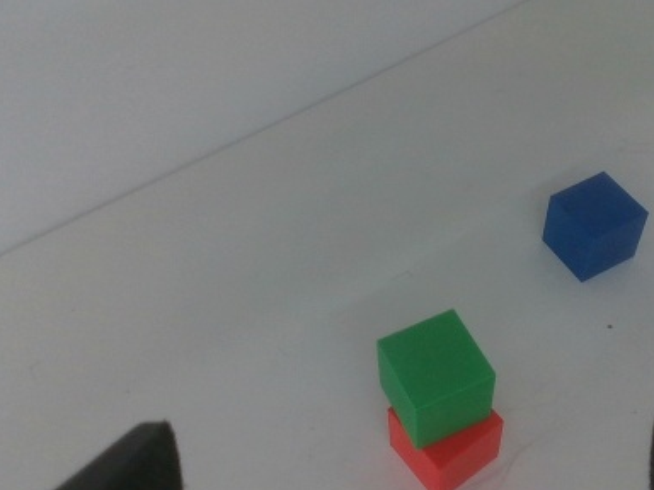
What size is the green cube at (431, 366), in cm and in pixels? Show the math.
Physical size ≈ 6.8 cm
Opposite edges: (413, 326), (461, 429)
Size in pixels = √((461 - 413)² + (429 - 326)²) = 114 px
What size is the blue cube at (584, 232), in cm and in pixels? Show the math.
Physical size ≈ 7.0 cm
Opposite edges: (558, 257), (627, 193)
Size in pixels = √((627 - 558)² + (257 - 193)²) = 94 px
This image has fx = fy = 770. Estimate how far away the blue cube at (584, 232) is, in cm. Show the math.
Depth = focal length × physical size / size in pixels = 770 × 7.0 / 94 = 57.3 cm
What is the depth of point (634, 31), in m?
0.771
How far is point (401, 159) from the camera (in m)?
0.688
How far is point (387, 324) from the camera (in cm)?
58.0
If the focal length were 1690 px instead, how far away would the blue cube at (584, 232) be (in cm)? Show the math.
Depth = focal length × physical size / size in pixels = 1690 × 7.0 / 94 = 125.9 cm
